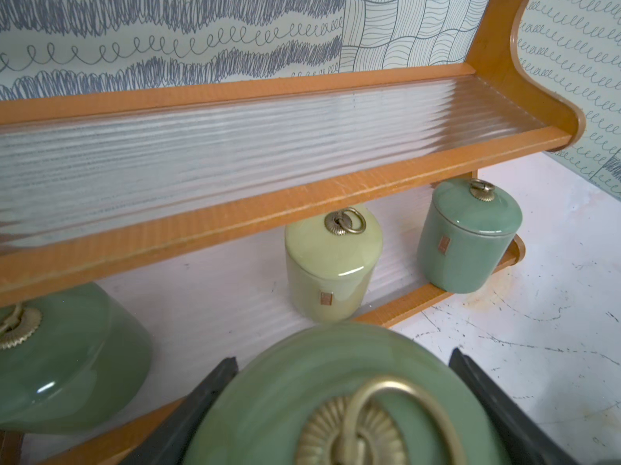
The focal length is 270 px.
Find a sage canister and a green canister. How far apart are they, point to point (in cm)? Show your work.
Sage canister: pixel (474, 217), depth ≈ 22.7 cm
Green canister: pixel (60, 349), depth ≈ 14.6 cm
Difference across the image ≈ 27.8 cm
Depth difference = 22.7 − 14.6 = 8.1 cm
Straight-line distance = √(difference across the image² + depth difference²) = √(27.8² + 8.1²) = 29.0 cm
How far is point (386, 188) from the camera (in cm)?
16.7
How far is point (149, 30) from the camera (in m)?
0.26
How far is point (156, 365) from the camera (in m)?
0.22
